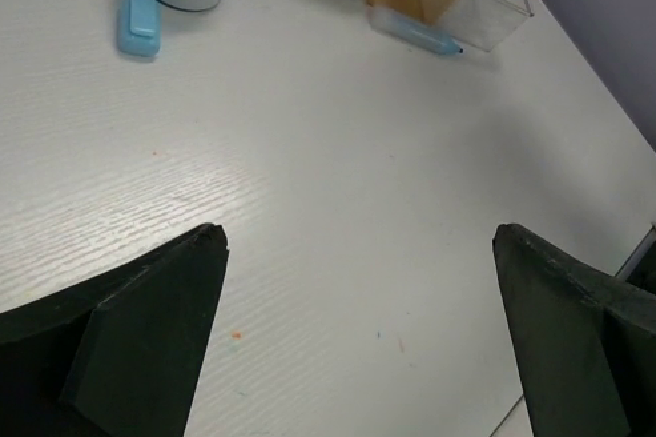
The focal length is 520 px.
the small light blue cap lateral displacement relative to the gripper = left: 14 centimeters
the small light blue cap along-axis offset from fingertips = 20 centimeters
